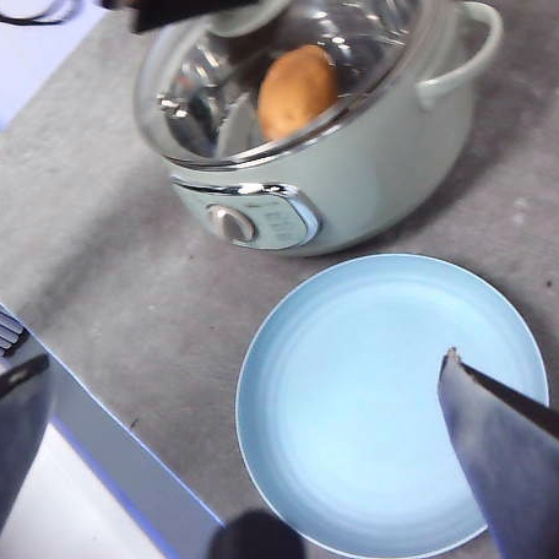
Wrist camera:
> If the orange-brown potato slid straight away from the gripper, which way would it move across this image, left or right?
right
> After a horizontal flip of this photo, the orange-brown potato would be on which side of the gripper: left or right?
left
